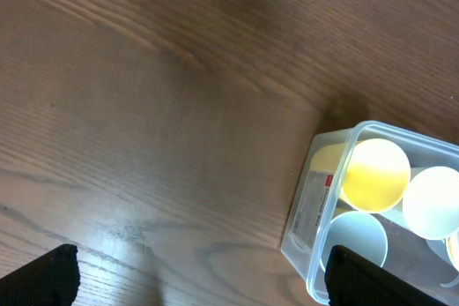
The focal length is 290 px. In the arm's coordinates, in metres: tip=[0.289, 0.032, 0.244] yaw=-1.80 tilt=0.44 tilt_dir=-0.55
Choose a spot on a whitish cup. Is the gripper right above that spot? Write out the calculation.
Whitish cup: pixel (356, 232)
Spot straight below the gripper: (168, 177)
Offset right in the picture ≈ 0.198 m
Offset up in the picture ≈ -0.052 m
Picture right, in the arm's axes = (cos(yaw), sin(yaw)) = (cos(-1.80), sin(-1.80)) = (-0.227, -0.974)
Picture up, in the arm's axes = (-sin(yaw), cos(yaw)) = (0.974, -0.227)
Move = offset right × picture right + offset up × picture up = 0.198 × (-0.227, -0.974) + (-0.052) × (0.974, -0.227) = (-0.096, -0.181) m
Goal = tip + move = (0.289, 0.032) + (-0.096, -0.181) = (0.193, -0.149) m
Distance to move = √((-0.096)² + (-0.181)²) = 0.205 m
Lined up (within 0.02 m)? 0.205 ≥ 0.02, so no
